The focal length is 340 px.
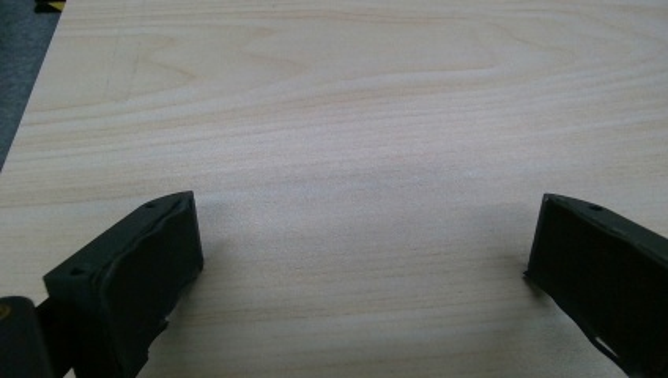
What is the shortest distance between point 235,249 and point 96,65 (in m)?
0.106

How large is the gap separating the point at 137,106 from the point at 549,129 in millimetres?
158

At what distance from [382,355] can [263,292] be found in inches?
1.51

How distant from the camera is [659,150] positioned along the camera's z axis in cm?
12.2

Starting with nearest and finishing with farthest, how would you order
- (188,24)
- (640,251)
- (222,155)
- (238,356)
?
(640,251) → (238,356) → (222,155) → (188,24)

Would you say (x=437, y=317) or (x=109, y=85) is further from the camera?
(x=109, y=85)

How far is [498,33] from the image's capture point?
0.484ft

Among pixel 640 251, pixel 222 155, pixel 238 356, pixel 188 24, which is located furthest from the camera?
pixel 188 24

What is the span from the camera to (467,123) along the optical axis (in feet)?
0.418

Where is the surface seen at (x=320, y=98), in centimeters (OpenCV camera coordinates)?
(-0.5, -3.5, 13.3)

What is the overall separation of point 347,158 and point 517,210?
60 millimetres

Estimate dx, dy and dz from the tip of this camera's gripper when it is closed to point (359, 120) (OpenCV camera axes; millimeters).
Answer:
(0, -32, 16)

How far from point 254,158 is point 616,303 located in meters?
0.106

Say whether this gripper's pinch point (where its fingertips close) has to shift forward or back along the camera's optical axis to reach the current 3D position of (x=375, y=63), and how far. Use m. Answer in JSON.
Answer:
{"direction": "forward", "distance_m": 0.028}

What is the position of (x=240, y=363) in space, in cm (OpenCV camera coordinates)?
(-2.5, 4.8, 9.3)

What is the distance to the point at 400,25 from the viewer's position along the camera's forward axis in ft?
0.492

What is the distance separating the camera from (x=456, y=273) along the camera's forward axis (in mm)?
104

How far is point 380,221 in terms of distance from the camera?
11.1cm

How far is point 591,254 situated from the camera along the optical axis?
70mm

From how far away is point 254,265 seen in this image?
0.105 meters

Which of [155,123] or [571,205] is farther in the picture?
[155,123]

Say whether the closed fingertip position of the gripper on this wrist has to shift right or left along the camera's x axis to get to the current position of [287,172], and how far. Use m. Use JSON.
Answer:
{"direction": "left", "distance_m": 0.026}

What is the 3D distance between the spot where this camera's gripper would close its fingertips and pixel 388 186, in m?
0.012

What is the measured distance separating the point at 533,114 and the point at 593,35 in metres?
0.056

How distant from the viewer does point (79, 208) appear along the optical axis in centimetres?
11.4

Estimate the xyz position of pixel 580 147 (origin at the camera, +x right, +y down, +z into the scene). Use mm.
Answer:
(90, -15, 123)
